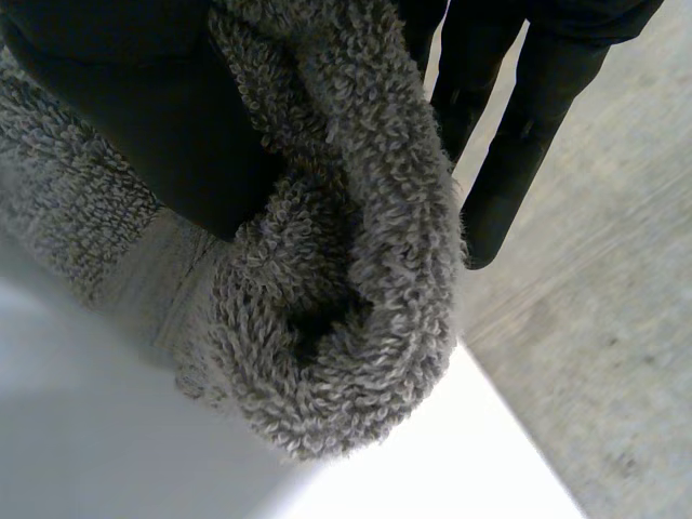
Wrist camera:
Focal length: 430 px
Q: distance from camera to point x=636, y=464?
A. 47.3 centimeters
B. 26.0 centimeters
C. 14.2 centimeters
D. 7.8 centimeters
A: A.
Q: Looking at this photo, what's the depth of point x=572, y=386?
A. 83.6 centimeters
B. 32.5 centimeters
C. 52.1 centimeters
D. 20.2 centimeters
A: C.
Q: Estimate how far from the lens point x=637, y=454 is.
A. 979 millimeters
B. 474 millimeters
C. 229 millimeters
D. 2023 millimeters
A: B.
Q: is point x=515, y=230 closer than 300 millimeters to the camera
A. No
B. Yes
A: A.
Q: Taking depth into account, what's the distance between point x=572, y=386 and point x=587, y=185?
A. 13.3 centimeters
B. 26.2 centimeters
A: B.
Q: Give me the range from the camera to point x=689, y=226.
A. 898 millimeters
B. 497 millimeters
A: B.
